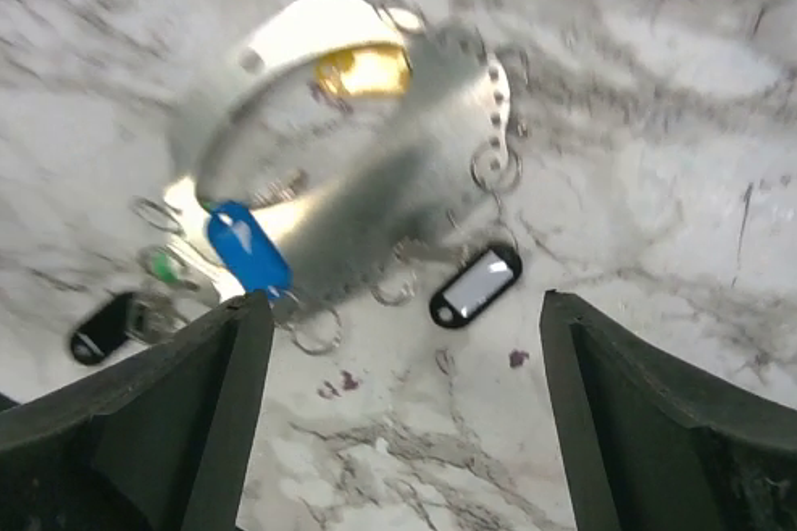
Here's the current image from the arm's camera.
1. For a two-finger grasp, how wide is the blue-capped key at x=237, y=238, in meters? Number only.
0.023
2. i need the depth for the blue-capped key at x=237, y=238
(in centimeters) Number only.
28.0
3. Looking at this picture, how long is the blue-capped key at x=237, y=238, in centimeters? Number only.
4.8
